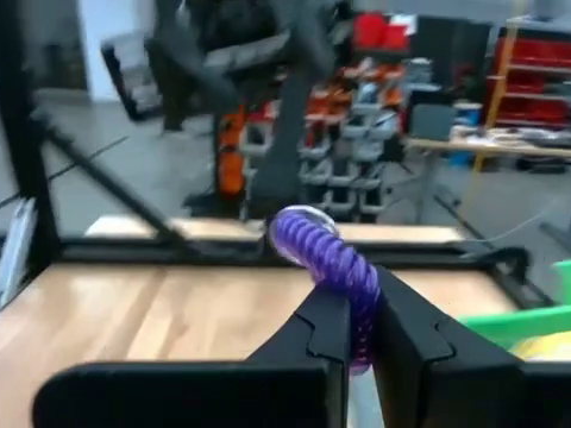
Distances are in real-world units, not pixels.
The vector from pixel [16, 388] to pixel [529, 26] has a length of 5.53 meters.
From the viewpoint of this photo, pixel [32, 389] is 0.41 meters away.
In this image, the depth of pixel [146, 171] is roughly 3.42 meters.
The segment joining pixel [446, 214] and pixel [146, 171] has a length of 2.56 meters.
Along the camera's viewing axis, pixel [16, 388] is 0.41 meters out.
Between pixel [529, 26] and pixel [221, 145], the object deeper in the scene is pixel [529, 26].
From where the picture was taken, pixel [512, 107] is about 4.24 meters away.
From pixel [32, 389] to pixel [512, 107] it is 5.00 meters.
